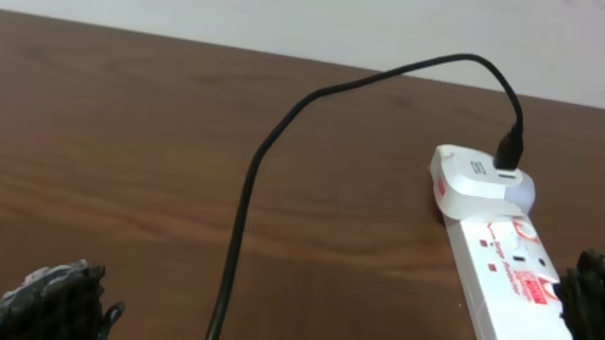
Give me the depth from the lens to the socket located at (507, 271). 30.5cm, roughly.
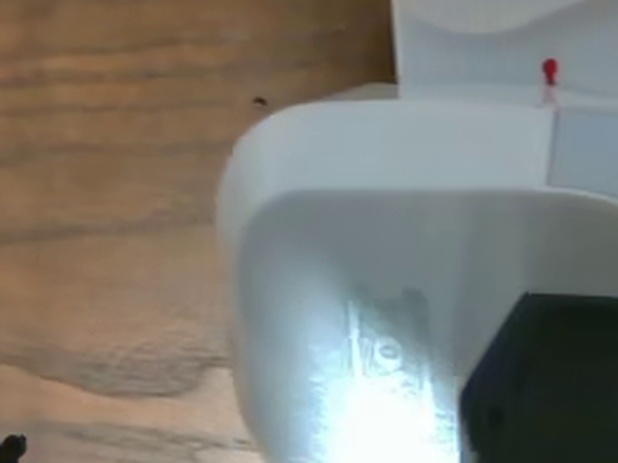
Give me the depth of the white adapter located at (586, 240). 6.6cm, roughly.
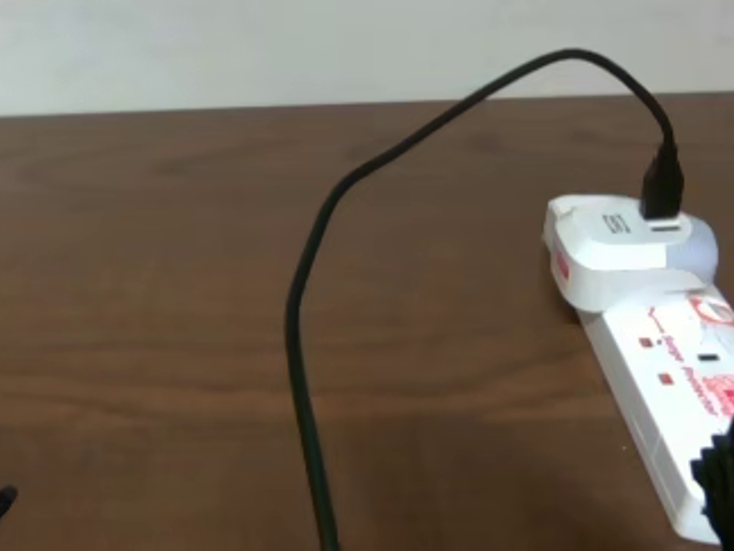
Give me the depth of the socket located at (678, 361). 31.1cm, roughly.
